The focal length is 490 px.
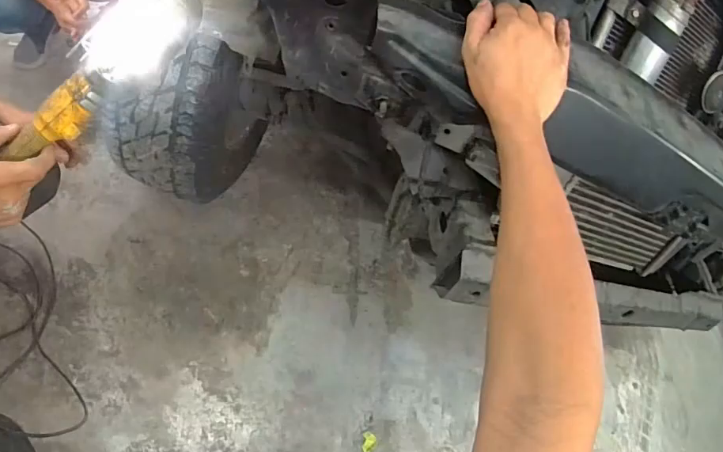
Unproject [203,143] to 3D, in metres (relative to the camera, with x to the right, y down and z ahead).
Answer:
(-0.277, -0.147, 0.815)

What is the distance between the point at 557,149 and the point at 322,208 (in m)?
0.888

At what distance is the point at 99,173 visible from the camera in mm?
1072

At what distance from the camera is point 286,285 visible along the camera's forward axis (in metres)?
1.115

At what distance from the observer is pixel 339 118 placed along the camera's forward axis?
107.2cm

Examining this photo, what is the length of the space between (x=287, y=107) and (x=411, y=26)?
673mm

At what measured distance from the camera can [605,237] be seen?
604mm

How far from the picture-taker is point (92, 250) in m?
0.957

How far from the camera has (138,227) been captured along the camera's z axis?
1055 mm

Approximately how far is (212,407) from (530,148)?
29.54 inches

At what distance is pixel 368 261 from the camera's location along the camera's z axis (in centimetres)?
124.3

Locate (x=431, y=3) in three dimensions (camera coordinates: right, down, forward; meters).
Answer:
(0.092, -0.243, 0.506)

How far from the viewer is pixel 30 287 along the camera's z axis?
81.9 cm

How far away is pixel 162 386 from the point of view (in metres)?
0.836

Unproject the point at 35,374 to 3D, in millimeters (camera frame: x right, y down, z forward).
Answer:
(-580, 297, 724)
